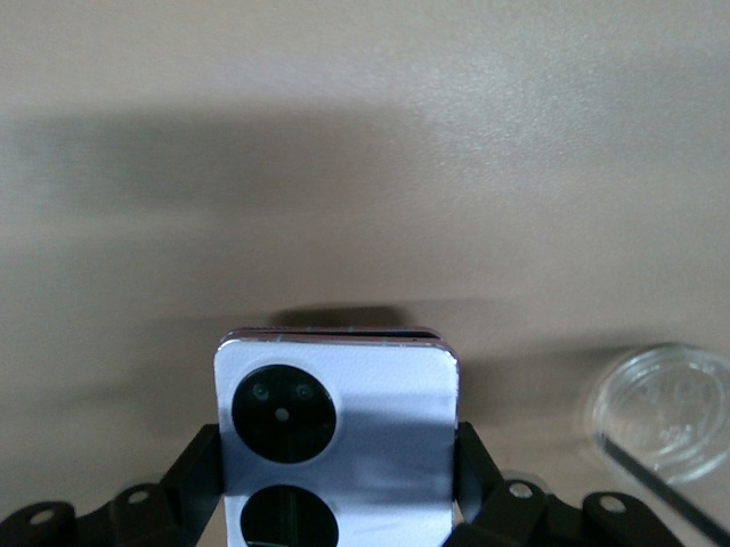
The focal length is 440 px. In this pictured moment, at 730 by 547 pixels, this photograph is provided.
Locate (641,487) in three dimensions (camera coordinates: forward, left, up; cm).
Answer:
(18.7, -11.7, -9.1)

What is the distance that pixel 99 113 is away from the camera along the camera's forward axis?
138 mm

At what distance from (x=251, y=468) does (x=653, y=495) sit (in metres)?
0.172

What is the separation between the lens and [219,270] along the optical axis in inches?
6.08

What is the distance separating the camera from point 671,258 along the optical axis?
0.515ft

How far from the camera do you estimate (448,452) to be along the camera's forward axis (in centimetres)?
12.9

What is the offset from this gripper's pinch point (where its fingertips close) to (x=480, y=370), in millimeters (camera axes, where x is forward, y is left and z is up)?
(5, -54, 23)

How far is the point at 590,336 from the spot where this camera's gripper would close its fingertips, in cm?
10.2

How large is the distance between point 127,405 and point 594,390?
18.3 centimetres

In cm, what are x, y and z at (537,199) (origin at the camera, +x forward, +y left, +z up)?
(15.0, -5.8, 2.6)

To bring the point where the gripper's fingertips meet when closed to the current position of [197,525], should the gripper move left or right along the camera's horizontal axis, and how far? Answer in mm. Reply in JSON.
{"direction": "left", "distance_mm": 38}

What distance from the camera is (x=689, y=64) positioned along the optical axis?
138 mm

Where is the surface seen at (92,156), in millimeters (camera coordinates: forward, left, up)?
(142, 89, 39)

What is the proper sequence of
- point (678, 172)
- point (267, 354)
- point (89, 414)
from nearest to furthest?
1. point (267, 354)
2. point (678, 172)
3. point (89, 414)

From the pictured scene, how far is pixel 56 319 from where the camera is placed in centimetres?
15.8

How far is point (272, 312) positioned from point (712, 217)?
159 millimetres

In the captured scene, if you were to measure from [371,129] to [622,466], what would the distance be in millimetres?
170

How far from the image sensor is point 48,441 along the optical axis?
0.569 ft

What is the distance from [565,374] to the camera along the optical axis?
0.558 feet

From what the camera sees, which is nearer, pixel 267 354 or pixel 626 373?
pixel 267 354

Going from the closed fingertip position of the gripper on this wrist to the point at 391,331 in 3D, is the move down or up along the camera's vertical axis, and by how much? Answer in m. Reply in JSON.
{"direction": "up", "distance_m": 0.043}

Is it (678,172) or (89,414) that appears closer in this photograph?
(678,172)

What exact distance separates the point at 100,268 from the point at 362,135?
102 mm

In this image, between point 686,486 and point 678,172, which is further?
point 686,486

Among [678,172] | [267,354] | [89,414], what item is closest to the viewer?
[267,354]

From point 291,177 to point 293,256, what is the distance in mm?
27

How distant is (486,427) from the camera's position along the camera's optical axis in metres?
0.177
